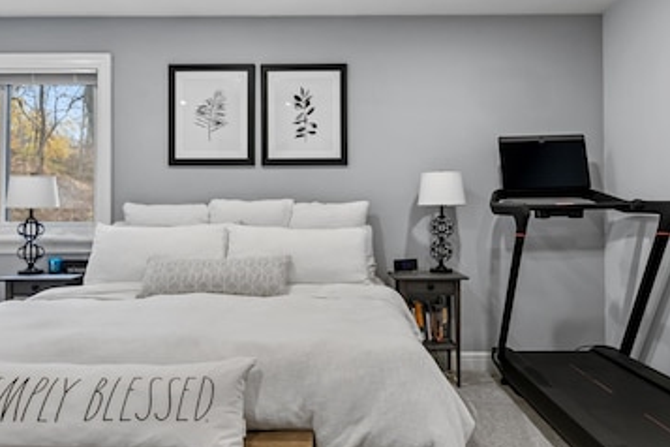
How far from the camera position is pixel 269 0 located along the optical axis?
386 cm

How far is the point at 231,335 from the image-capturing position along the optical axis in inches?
83.5

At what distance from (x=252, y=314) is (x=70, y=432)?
86 cm

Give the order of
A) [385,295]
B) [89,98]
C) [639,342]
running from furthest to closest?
1. [89,98]
2. [639,342]
3. [385,295]

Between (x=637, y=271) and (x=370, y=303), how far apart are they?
201 centimetres

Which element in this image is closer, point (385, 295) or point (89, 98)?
point (385, 295)

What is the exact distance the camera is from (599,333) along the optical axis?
13.9 feet

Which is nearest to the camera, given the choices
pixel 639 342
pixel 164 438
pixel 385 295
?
pixel 164 438

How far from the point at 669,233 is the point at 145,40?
365cm

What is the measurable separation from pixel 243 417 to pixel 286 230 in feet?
6.02

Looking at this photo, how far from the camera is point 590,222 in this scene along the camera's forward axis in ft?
13.8

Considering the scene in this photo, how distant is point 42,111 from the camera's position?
14.3ft

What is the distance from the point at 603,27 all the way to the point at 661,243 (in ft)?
6.13

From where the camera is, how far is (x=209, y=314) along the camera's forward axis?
7.96ft

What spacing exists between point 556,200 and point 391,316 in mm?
1961

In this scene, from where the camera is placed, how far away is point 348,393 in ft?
6.43

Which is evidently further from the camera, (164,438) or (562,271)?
(562,271)

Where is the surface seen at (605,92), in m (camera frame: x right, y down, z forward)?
(1.96, -0.95, 4.15)

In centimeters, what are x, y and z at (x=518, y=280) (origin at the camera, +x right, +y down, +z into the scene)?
(134, 41, 422)

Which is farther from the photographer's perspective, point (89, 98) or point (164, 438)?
point (89, 98)

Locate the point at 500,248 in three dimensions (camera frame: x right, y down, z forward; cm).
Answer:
(120, 18, 421)

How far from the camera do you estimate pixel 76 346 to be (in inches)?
80.8

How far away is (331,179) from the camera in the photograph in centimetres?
422
